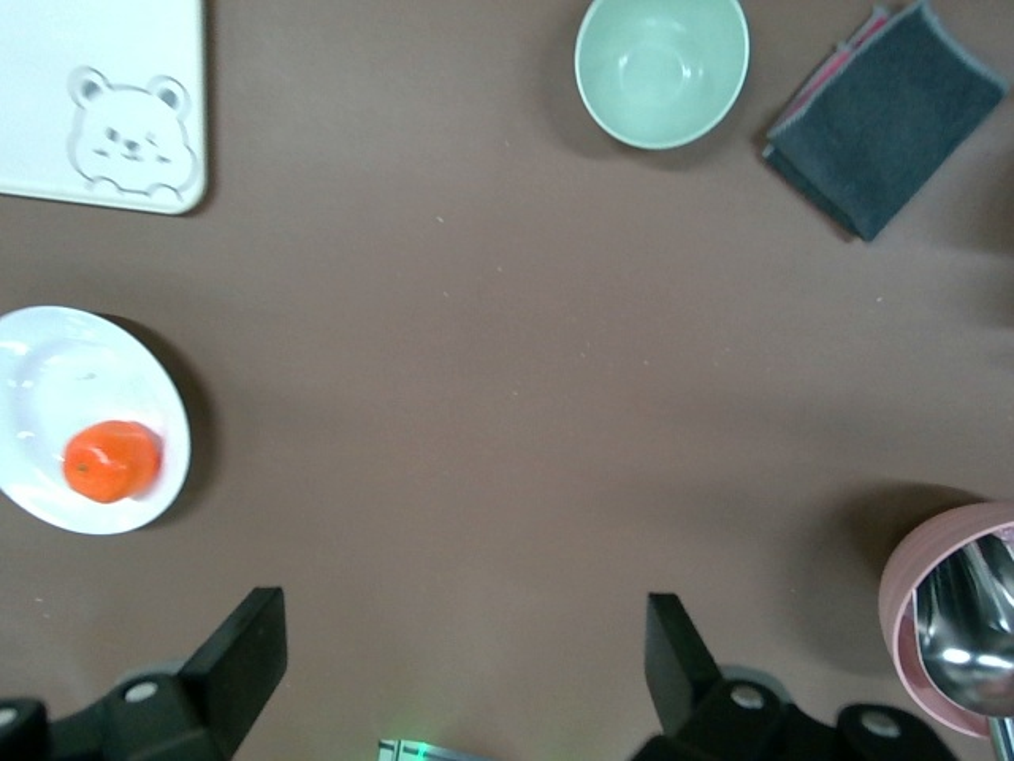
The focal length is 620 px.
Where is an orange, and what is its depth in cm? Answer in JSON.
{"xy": [114, 458], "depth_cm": 54.5}
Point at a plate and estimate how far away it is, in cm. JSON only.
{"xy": [75, 371], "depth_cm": 57.8}
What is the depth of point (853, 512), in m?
0.55
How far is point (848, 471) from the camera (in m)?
0.54
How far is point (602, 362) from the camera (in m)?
0.54
